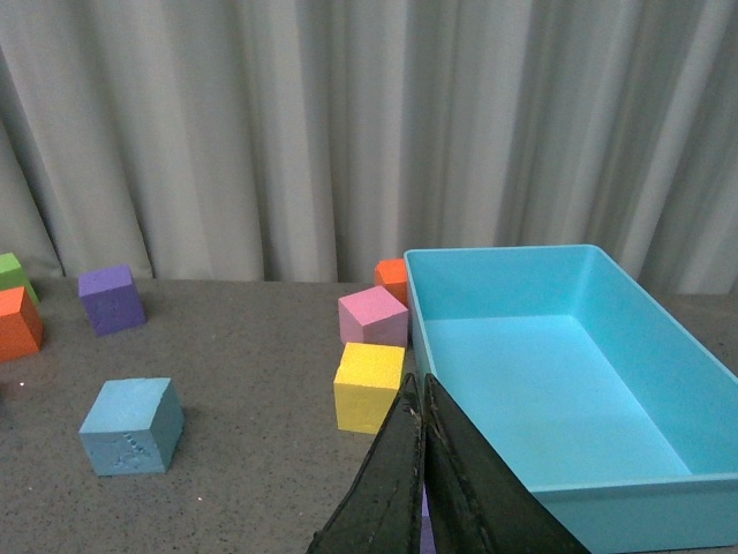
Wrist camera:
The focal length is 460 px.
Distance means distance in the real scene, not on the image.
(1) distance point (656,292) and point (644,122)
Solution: 26.8 centimetres
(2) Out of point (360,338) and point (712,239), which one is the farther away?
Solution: Point (712,239)
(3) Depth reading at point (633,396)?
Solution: 47.9 centimetres
